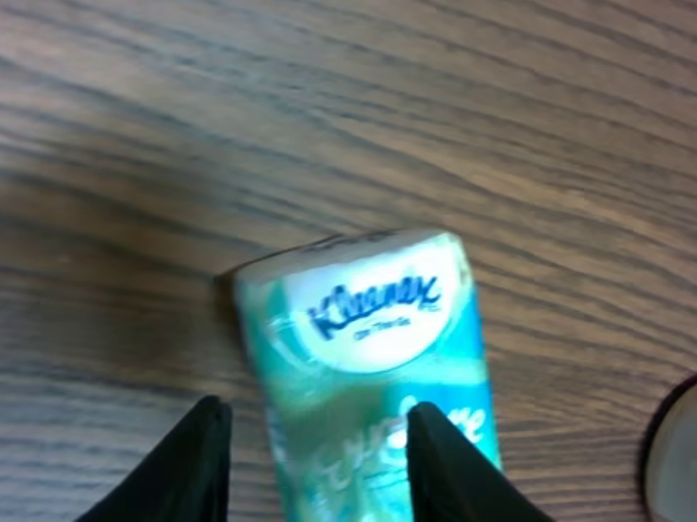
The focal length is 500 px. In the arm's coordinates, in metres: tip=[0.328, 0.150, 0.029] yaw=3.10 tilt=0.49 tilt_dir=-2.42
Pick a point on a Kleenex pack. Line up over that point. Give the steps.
Kleenex pack: at (359, 305)
Spot straight below the gripper: (321, 413)
Offset right in the picture ≈ 0.008 m
Offset up in the picture ≈ 0.021 m
Picture right, in the arm's axes = (cos(yaw), sin(yaw)) = (cos(3.10), sin(3.10)) = (-0.999, 0.042)
Picture up, in the arm's axes = (-sin(yaw), cos(yaw)) = (-0.042, -0.999)
Move = offset right × picture right + offset up × picture up = 0.008 × (-0.999, 0.042) + 0.021 × (-0.042, -0.999) = (-0.009, -0.021) m
New position = tip + move = (0.328, 0.150) + (-0.009, -0.021) = (0.319, 0.129) m
Length of the move = √((-0.009)² + (-0.021)²) = 0.023 m
Lined up before moving (within 0.02 m)? 0.023 ≥ 0.02, so no
